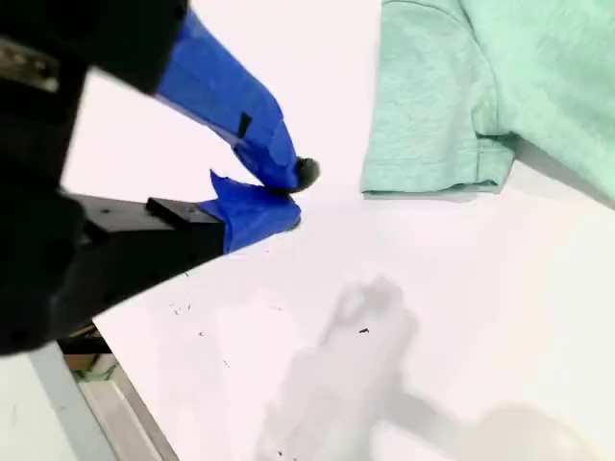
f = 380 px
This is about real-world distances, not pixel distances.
the point at (57,361) to the point at (175,426) straight line = 17.6 centimeters.
closer to viewer the point at (357,139) vs the point at (57,361) = The point at (357,139).
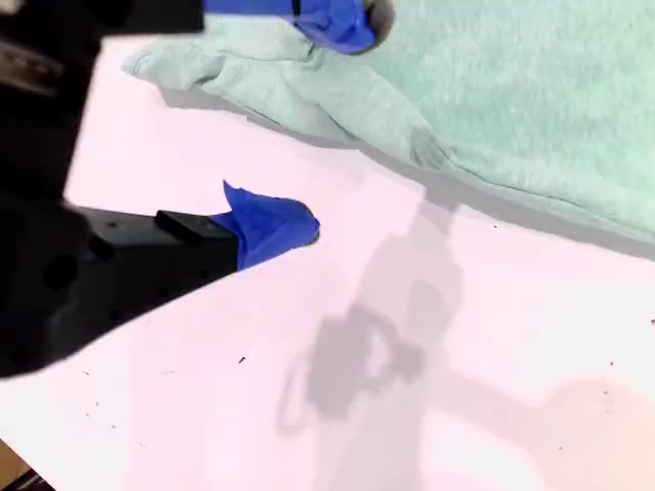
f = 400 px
the point at (605,270) to the point at (345,157) straight line = 10.3 centimeters.
closer to viewer the point at (73,378) vs the point at (560,266) = The point at (560,266).
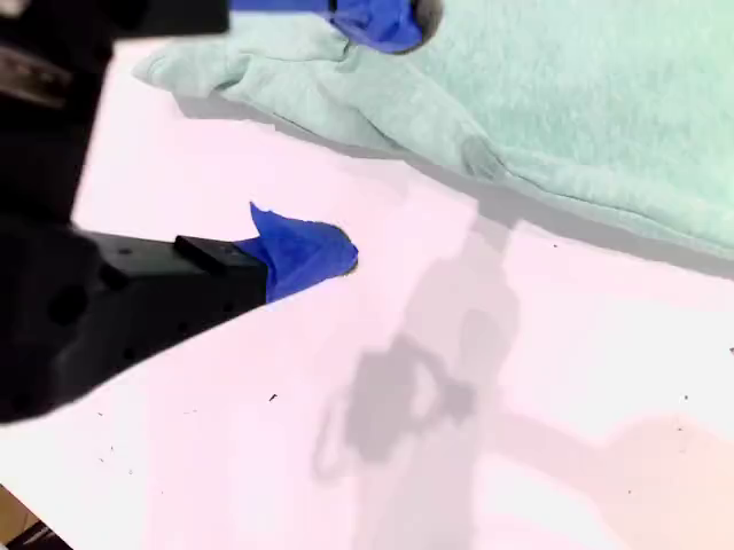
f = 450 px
the point at (380,494) to the point at (627,104) straight line = 15.1 centimeters.
closer to viewer the point at (627,104) vs the point at (497,376) = The point at (627,104).
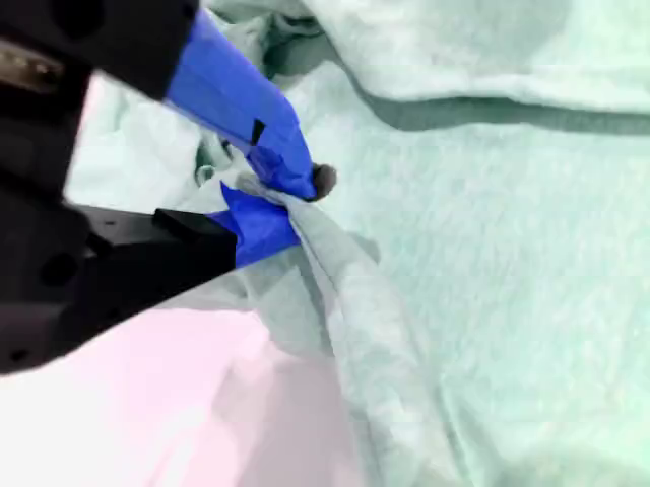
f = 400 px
the point at (129,460) to the point at (180,354) straight line = 4.2 centimeters.
closer to viewer the point at (18,404) vs the point at (149,430) = The point at (149,430).
